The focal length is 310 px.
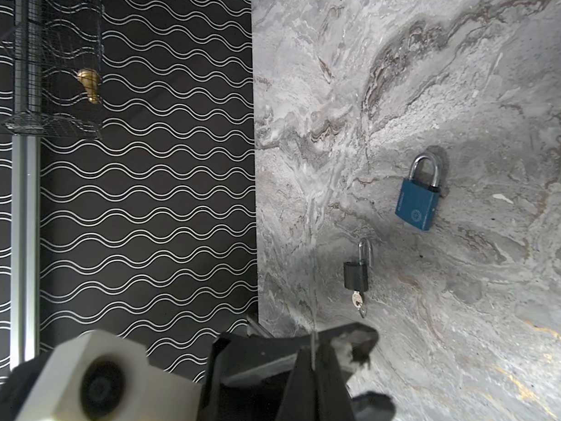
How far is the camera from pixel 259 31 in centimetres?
62.6

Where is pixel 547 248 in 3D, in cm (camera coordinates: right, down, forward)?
(17.4, 2.4, 18.2)

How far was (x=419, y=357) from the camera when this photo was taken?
0.933 feet

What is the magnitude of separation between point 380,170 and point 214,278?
0.497 meters

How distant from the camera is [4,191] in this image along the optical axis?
56.2 centimetres

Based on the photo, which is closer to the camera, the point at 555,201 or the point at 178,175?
the point at 555,201

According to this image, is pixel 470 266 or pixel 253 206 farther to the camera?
pixel 253 206

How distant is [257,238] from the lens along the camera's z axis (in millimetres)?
677

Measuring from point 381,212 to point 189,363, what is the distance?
0.555 m

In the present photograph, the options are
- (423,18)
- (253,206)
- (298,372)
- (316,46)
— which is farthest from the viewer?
(253,206)

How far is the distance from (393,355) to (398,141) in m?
0.208

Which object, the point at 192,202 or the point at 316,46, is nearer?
the point at 316,46

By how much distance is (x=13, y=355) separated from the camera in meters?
0.552

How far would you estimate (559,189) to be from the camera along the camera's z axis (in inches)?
6.82

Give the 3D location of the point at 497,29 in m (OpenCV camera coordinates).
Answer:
(0.159, -0.124, 0.199)

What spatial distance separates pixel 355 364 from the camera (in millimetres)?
153

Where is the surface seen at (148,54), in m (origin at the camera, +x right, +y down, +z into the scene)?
(-0.268, -0.303, 0.653)

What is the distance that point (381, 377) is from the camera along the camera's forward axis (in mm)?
336

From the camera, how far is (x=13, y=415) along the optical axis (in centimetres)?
11.1

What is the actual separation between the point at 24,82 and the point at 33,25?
3.84 inches

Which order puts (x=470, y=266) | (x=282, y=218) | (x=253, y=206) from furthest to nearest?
1. (x=253, y=206)
2. (x=282, y=218)
3. (x=470, y=266)

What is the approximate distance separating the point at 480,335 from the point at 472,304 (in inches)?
0.83

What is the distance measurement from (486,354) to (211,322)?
58.5 cm
